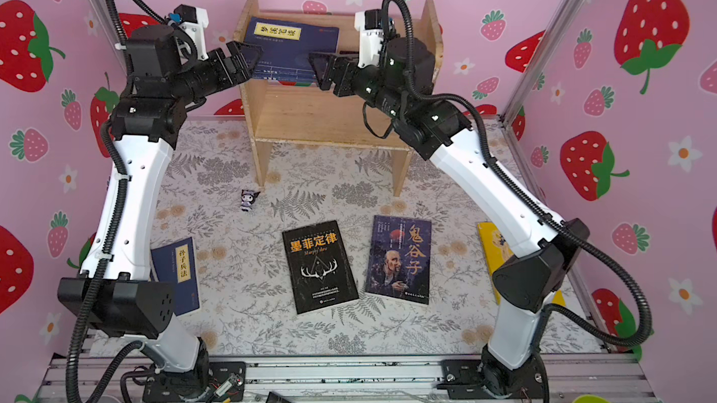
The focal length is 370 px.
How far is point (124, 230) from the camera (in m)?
0.440
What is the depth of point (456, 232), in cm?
97.7
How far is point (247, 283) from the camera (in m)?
0.890
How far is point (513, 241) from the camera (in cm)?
49.0
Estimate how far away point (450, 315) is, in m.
0.844
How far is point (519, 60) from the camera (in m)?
1.113
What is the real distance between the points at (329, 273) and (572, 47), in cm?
86.0
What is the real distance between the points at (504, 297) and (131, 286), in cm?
49.9
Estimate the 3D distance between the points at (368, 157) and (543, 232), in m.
0.694
